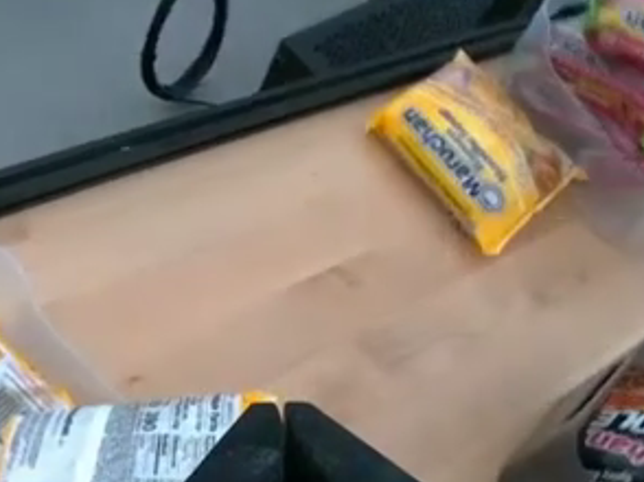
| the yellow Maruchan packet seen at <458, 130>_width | 12.7 cm |
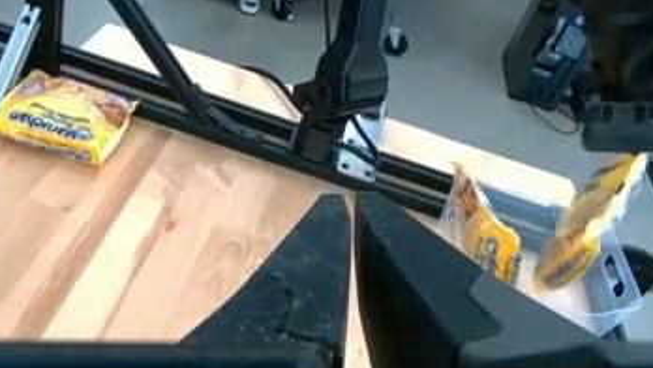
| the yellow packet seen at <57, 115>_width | 13.8 cm |
